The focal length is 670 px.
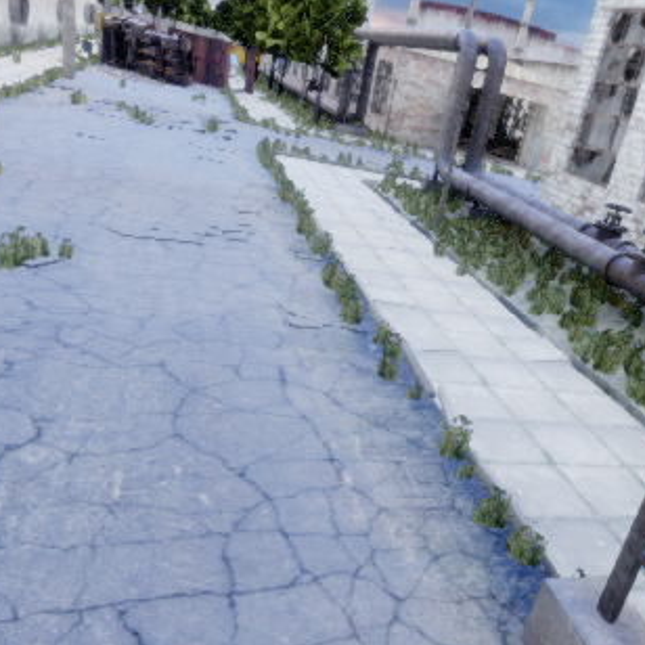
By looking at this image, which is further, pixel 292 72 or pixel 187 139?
pixel 292 72

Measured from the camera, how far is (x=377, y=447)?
22.9 ft

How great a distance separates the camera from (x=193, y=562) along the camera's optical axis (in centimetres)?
497

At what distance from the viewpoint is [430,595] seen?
4.94 m

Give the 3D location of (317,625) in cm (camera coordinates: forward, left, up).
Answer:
(452, 3, -213)

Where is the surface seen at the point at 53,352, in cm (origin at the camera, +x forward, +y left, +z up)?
(787, 292, -39)

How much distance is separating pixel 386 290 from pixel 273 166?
36.1ft

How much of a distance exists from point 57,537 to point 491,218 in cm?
1761

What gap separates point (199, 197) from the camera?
1675 cm

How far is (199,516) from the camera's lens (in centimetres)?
550

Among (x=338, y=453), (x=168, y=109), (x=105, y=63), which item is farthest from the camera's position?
(x=105, y=63)

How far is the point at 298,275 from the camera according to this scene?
12321 millimetres

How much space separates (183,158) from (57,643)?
18.7 metres

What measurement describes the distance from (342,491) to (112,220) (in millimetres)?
8988

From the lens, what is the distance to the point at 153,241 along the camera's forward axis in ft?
41.4

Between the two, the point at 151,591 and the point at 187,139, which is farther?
the point at 187,139

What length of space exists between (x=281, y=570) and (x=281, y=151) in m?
22.8

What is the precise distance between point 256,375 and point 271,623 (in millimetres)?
3934

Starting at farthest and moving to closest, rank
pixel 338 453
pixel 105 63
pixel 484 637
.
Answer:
pixel 105 63
pixel 338 453
pixel 484 637

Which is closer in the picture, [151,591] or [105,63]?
[151,591]

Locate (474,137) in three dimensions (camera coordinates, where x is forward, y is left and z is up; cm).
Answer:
(2307, -527, 616)

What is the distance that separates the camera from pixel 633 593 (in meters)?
5.27

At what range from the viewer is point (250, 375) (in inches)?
320
